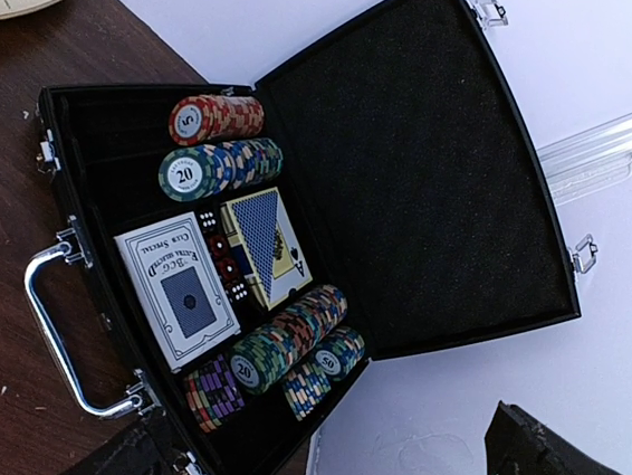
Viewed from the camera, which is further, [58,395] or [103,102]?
[103,102]

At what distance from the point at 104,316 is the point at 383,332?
0.252 metres

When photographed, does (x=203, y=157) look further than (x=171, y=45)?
No

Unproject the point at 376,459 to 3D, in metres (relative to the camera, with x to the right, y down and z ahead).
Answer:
(0.059, 0.220, 0.328)

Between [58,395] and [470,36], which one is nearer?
[58,395]

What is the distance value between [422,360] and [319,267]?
0.463 feet

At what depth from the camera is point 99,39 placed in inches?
9.96

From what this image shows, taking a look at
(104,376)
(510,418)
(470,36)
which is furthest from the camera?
(470,36)

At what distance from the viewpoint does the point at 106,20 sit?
0.262 metres

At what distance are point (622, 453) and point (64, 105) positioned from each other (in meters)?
0.448

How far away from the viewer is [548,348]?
0.916 ft

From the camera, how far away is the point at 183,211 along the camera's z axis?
0.256 metres

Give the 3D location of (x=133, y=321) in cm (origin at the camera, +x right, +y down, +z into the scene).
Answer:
(-10.2, 4.7, 19.2)

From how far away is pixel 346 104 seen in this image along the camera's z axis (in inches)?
12.30

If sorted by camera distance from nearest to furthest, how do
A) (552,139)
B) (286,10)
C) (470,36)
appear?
1. (470,36)
2. (286,10)
3. (552,139)

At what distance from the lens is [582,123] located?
32.0 cm

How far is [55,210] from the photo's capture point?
0.658 feet

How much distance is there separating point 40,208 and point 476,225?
1.038ft

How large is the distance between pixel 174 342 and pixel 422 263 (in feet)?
0.696

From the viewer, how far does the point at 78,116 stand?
207 mm

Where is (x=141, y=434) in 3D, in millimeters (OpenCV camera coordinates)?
(-43, 48, 78)

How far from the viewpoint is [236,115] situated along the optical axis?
29.8 cm

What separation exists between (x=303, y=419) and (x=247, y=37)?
337mm
